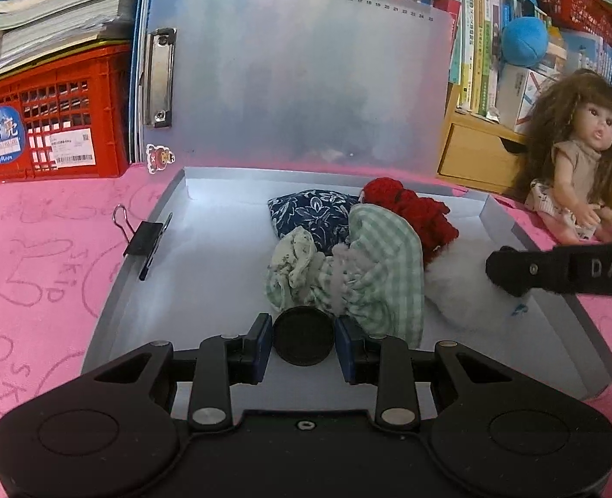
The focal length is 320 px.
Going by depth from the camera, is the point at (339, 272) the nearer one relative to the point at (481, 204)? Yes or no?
yes
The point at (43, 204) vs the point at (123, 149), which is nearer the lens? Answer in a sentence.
The point at (43, 204) is closer to the camera.
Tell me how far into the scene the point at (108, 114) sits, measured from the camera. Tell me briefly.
Around 10.2in.
